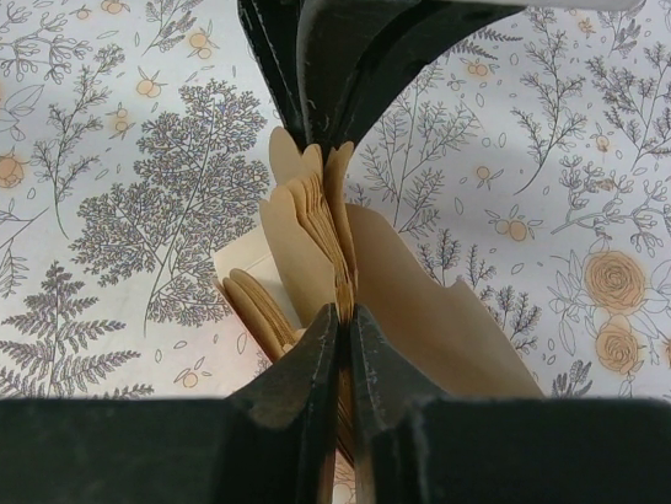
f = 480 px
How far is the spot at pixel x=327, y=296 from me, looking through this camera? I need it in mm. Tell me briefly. The spot at pixel x=327, y=296 sits 156 mm from the camera.
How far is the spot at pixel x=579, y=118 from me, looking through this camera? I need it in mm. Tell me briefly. The spot at pixel x=579, y=118 sits 321 mm from the camera.
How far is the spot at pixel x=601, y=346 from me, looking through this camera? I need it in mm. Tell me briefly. The spot at pixel x=601, y=346 sits 272 mm from the camera.
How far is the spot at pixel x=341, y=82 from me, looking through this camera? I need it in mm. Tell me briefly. The spot at pixel x=341, y=82 sits 142 mm from the camera.
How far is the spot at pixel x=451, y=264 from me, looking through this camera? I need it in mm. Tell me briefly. The spot at pixel x=451, y=264 sits 281 mm from the camera.
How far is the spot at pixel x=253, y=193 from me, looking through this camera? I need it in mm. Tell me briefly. The spot at pixel x=253, y=193 sits 286 mm from the camera.
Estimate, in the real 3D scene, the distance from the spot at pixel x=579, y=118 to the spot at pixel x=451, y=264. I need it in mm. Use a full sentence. The spot at pixel x=451, y=264 lies at a distance from the spot at pixel x=579, y=118 of about 144 mm.
